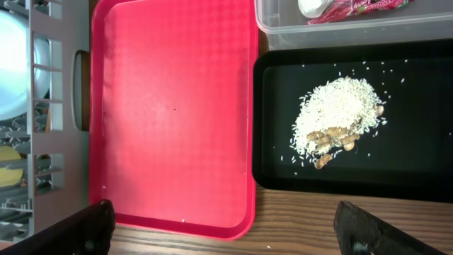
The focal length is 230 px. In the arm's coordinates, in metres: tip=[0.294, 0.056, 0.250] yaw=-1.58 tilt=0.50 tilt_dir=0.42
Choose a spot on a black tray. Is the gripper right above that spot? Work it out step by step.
Black tray: pixel (405, 172)
Where the gripper would land: (263, 155)
Offset right in the image ~ 0.184 m
Offset up in the image ~ -0.018 m
Image right, in the arm's axes = (cos(yaw), sin(yaw)) = (cos(-1.58), sin(-1.58)) = (-0.009, -1.000)
Image up, in the arm's axes = (-sin(yaw), cos(yaw)) = (1.000, -0.009)
Move = offset right * image right + offset up * image up = 0.184 * (-0.009, -1.000) + (-0.018) * (1.000, -0.009) = (-0.020, -0.184) m
New position = tip + move = (0.294, 0.056) + (-0.020, -0.184) = (0.274, -0.128) m
Distance to move = sqrt((-0.020)**2 + (-0.184)**2) = 0.185 m
Lined up (within 0.02 m)? 0.185 >= 0.02, so no
